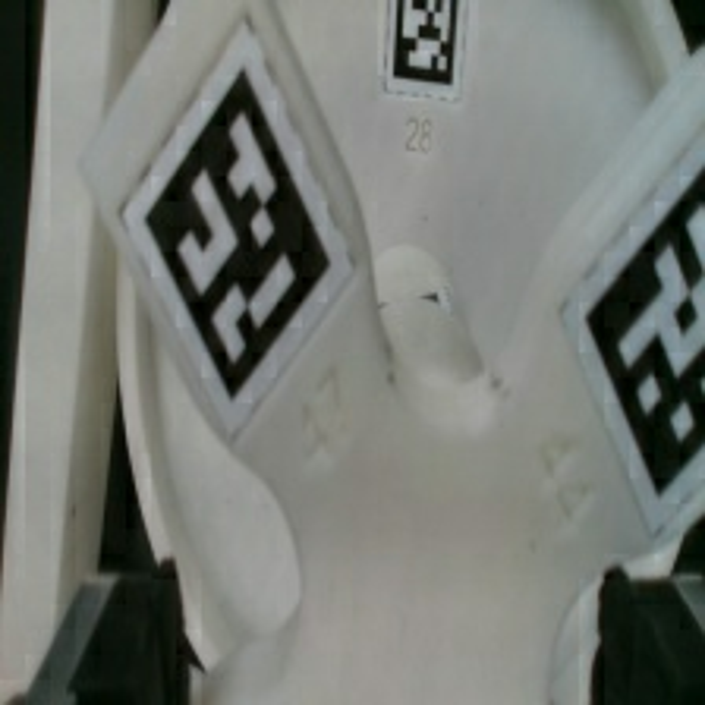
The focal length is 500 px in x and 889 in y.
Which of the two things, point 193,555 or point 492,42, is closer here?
point 492,42

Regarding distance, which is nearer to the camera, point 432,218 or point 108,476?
point 432,218

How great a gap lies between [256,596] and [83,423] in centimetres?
7.2

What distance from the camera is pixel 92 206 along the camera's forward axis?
0.522 feet

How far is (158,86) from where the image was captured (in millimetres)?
67

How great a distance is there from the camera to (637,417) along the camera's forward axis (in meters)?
0.074

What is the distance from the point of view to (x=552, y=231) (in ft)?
0.569

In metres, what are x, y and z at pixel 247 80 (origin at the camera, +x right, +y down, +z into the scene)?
(-0.015, -0.020, 0.067)

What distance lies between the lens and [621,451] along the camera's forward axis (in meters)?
0.075

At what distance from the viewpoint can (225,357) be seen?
0.072 meters

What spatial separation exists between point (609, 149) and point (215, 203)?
147 mm

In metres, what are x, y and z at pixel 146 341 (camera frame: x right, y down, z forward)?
(-0.077, -0.001, 0.183)

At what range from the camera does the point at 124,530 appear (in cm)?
19.8

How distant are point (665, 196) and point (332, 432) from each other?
5.1cm

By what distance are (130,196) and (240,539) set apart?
13.6 centimetres

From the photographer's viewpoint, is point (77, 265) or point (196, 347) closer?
point (196, 347)

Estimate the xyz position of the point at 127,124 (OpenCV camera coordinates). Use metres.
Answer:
(-0.031, -0.017, 0.068)

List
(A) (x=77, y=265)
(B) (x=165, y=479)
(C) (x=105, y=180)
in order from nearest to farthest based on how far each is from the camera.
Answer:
(C) (x=105, y=180) → (A) (x=77, y=265) → (B) (x=165, y=479)

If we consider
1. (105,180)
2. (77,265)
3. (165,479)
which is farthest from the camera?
(165,479)

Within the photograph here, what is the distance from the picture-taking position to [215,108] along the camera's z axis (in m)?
0.067

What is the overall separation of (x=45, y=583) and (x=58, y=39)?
10.5 cm

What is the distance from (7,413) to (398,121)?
0.534 feet

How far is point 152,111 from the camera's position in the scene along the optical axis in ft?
0.221
